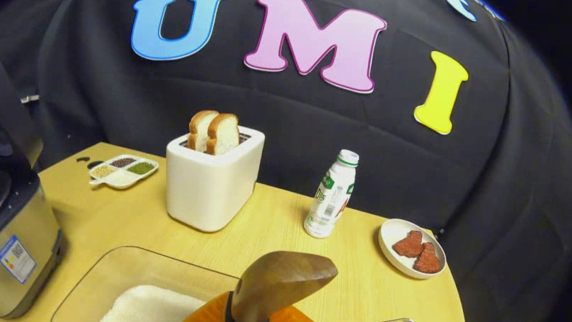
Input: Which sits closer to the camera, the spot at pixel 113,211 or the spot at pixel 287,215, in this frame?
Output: the spot at pixel 113,211
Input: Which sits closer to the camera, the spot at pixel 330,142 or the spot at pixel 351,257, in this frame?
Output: the spot at pixel 351,257
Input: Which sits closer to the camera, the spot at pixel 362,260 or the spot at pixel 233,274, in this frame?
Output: the spot at pixel 233,274
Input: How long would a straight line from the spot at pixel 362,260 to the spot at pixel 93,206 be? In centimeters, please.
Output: 57.4 cm
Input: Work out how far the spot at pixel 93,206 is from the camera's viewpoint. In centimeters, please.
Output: 34.0 cm
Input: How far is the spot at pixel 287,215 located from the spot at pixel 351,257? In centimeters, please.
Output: 17.7 cm
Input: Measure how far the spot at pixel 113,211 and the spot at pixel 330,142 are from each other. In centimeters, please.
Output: 58.1 cm
